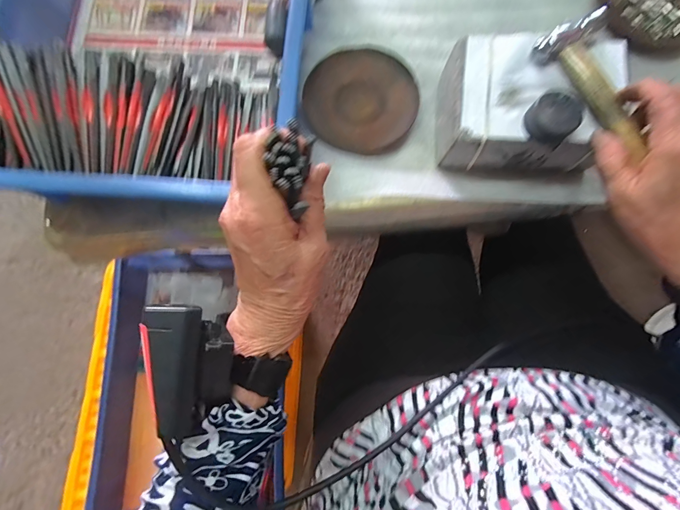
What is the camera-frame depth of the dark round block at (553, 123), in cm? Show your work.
Opposite edges: (531, 139), (574, 97)
Physical size across the view ≈ 4.9 cm
Apparent size = √((574 − 531)² + (139 − 97)²) = 60 px
Focal length ≈ 340 px
Distance from the camera = focal length × physical size / apparent size = 340 × 4.9 / 60 = 27.8 cm
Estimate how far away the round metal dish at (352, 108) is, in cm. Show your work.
Opposite edges: (300, 101), (419, 101)
Physical size across the view ≈ 12.1 cm
Apparent size = 419 − 300 = 119 px
Distance from the camera = focal length × physical size / apparent size = 340 × 12.1 / 119 = 34.6 cm
